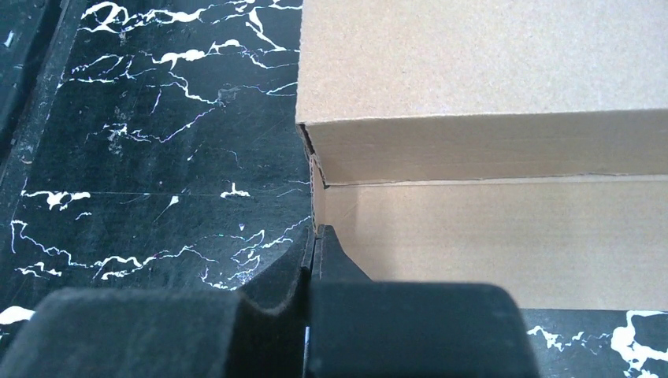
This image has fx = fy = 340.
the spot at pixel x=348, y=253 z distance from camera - 16.6 cm
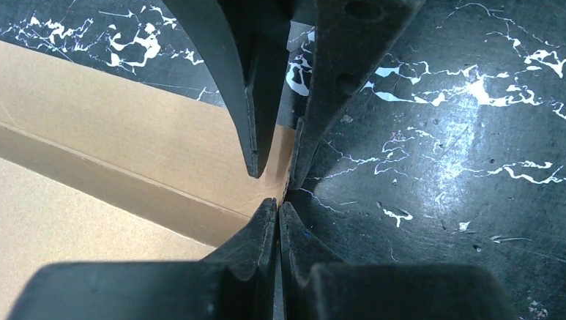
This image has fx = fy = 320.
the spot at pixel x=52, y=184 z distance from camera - 15.3 cm
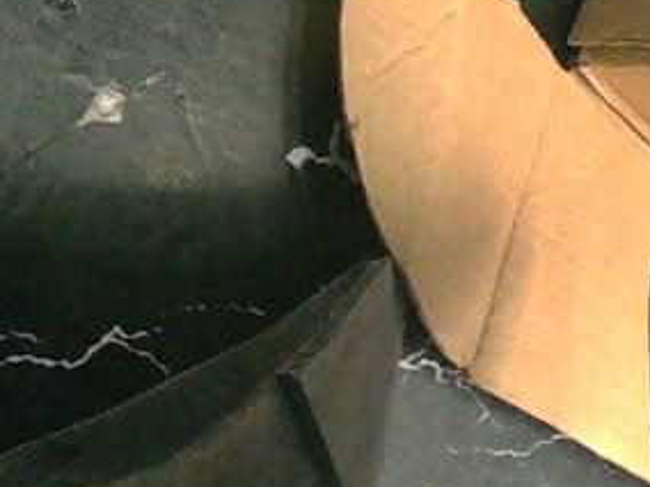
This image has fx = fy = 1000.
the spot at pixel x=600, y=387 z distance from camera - 18.7 cm
